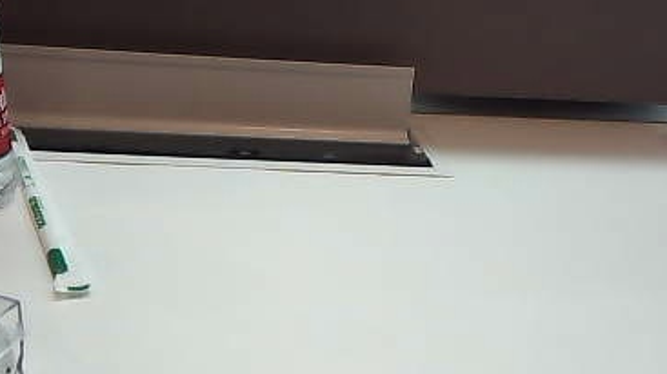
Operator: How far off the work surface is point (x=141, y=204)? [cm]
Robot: 0.0 cm
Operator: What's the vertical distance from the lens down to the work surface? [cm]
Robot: 23.4 cm
